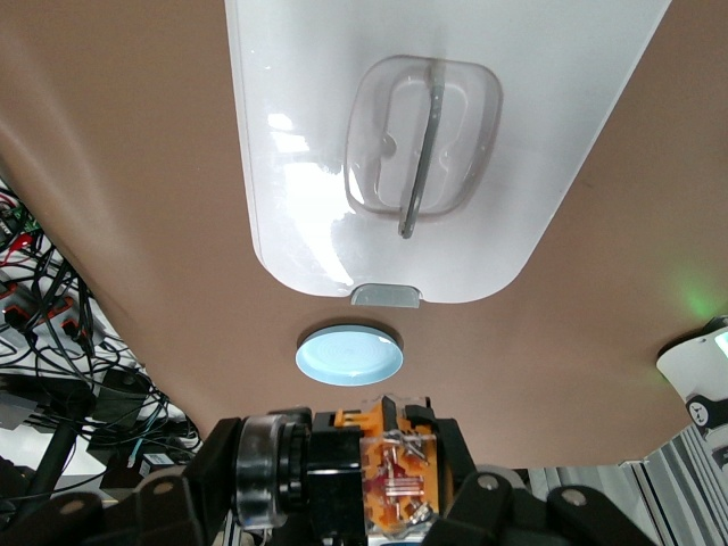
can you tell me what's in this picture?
a brown surface with a big glossy white lid-like panel with a clear handle, a small light blue round piece, a tangle of black cables off to the left, and black and orange robot hardware at the bottom.
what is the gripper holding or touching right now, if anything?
it doesn't look like it's holding or touching anything.
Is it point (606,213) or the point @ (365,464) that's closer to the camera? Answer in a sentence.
Between the point @ (365,464) and point (606,213), the nearer to the camera turns out to be the point @ (365,464).
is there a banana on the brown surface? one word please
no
